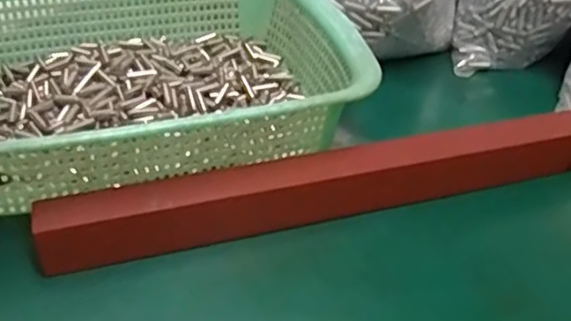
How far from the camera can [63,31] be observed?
0.50m

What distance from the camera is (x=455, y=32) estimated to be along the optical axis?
1.840ft

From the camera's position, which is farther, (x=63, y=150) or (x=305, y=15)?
(x=305, y=15)

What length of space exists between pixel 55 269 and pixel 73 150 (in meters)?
0.07

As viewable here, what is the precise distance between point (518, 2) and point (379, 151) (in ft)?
0.70

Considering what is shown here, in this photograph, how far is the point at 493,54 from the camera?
546 millimetres

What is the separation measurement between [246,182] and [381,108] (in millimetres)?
232

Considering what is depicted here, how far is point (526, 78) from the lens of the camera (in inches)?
21.61

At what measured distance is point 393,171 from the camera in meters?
0.40

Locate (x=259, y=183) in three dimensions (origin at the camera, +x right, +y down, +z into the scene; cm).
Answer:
(-1.6, 1.4, 37.3)

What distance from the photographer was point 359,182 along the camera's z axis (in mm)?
391

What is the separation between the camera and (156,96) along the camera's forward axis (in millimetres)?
432

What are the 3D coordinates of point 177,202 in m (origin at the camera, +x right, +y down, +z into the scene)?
(-0.062, 0.024, 0.359)

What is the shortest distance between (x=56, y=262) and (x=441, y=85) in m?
0.36

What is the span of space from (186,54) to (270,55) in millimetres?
79

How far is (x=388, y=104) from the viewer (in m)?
0.57

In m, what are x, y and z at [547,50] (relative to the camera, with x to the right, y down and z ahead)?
(0.230, -0.096, 0.551)

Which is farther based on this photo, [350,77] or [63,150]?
[350,77]

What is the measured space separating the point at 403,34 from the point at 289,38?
0.10 m

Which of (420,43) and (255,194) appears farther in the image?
(420,43)

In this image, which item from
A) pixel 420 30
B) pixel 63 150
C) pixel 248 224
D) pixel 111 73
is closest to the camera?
pixel 63 150

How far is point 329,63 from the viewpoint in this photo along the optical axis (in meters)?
0.46

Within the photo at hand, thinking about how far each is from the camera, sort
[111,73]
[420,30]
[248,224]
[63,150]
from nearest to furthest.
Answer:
1. [63,150]
2. [248,224]
3. [111,73]
4. [420,30]
